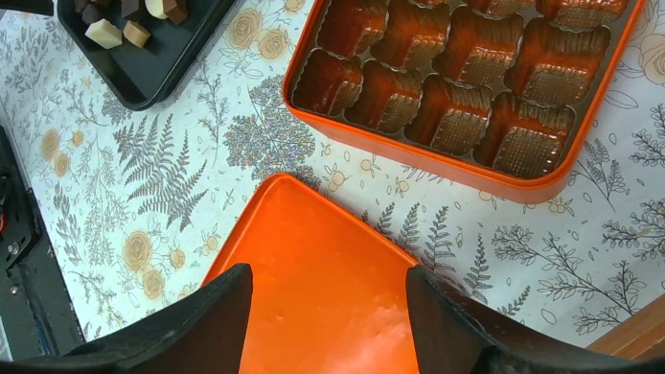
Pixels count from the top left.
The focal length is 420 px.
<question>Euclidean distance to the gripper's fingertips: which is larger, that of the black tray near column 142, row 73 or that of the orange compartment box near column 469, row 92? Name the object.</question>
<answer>The black tray.</answer>
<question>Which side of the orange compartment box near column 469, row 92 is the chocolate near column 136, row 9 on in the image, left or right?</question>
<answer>Left.</answer>
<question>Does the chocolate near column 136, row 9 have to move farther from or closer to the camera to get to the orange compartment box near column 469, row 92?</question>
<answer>Closer.</answer>
